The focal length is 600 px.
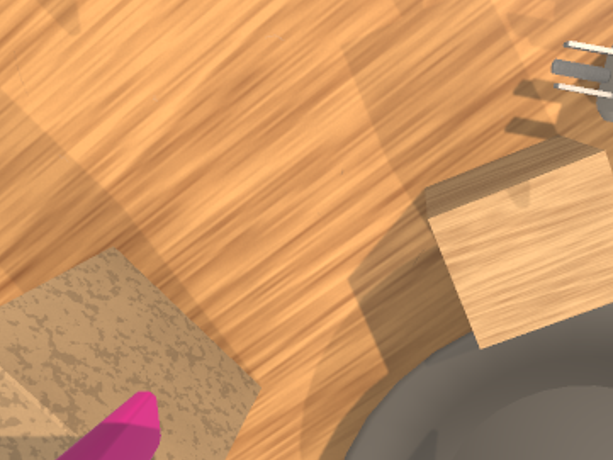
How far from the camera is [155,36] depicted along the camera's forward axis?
0.721 feet

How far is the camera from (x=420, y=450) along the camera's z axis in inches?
8.99

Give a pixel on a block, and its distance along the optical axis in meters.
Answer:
(535, 238), 0.160 meters

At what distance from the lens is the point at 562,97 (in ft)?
0.654

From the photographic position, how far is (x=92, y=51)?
22.5 centimetres

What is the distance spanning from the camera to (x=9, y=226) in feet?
0.808

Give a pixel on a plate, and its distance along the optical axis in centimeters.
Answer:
(590, 428), 22.1 centimeters

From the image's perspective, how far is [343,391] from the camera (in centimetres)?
23.9

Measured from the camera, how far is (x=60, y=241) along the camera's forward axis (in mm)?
244

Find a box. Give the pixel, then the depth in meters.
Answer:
[61, 389], 0.173 meters

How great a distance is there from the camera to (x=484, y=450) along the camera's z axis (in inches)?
9.08

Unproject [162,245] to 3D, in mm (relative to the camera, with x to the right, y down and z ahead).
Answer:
(-53, 6, 238)

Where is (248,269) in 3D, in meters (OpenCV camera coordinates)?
(-0.021, 0.015, 0.234)
